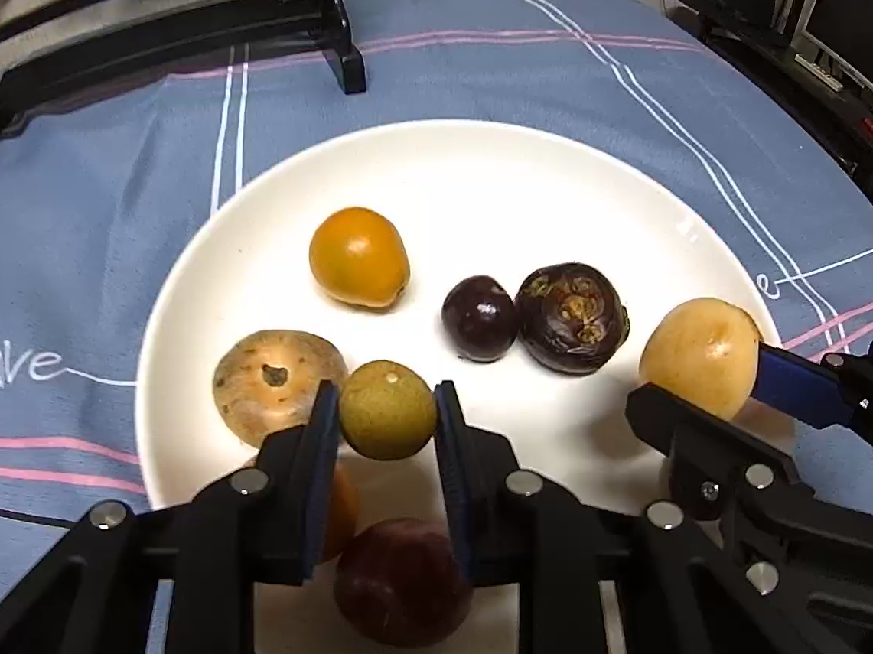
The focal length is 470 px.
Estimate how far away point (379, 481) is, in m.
0.150
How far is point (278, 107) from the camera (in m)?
0.313
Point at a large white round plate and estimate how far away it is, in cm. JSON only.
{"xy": [536, 171], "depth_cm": 22.7}
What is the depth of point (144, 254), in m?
0.217
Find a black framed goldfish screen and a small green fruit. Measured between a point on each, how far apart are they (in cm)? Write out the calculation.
Black framed goldfish screen: pixel (138, 34), depth ≈ 30.1 cm
Small green fruit: pixel (389, 409), depth ≈ 10.6 cm
Offset in the image plane ≈ 29.5 cm
Depth offset = 30.1 - 10.6 = 19.5 cm
Distance = √(offset in the image plane² + depth offset²) = √(29.5² + 19.5²) = 35.4 cm
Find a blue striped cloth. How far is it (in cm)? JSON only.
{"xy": [461, 47], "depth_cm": 35.1}
